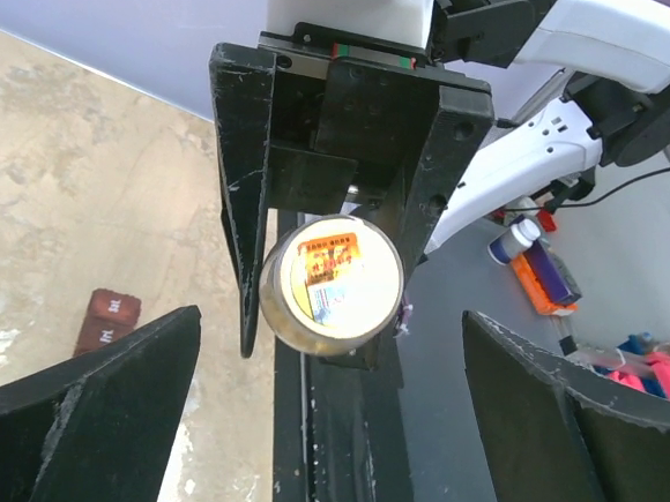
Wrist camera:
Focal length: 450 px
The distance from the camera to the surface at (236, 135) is 0.16 m.
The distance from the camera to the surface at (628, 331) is 2.04 m.
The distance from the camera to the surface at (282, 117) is 0.19 m.
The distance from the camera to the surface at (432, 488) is 0.47 m.
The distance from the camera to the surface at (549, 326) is 0.81 m.
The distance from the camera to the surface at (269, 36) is 0.16 m.
